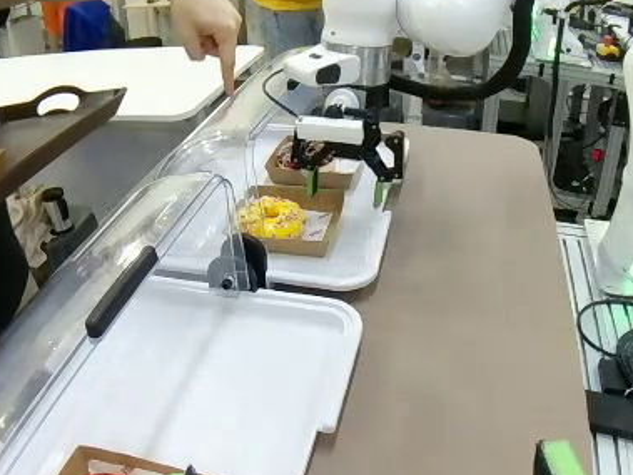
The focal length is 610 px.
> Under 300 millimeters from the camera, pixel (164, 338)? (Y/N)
N
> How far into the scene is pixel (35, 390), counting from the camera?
about 342 millimeters
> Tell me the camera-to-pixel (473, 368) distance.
about 607 millimeters
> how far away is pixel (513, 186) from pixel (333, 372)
about 526 millimeters
